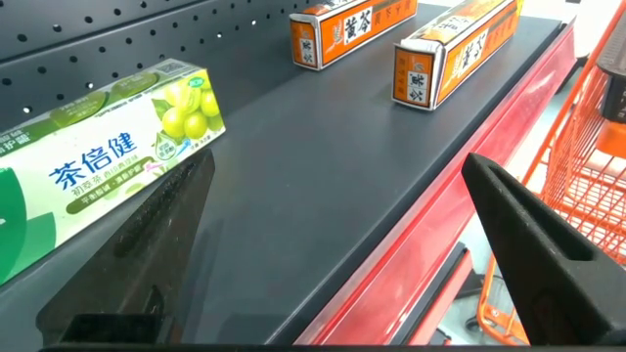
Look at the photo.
**I'm checking: the point at (35, 294) further than 26 cm from the camera?**
no

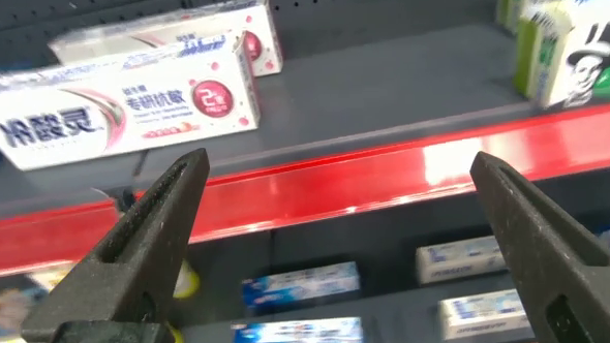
**I'm checking: the pink-and-white box at pixel (122, 110) further than 60 cm from the camera?**
no

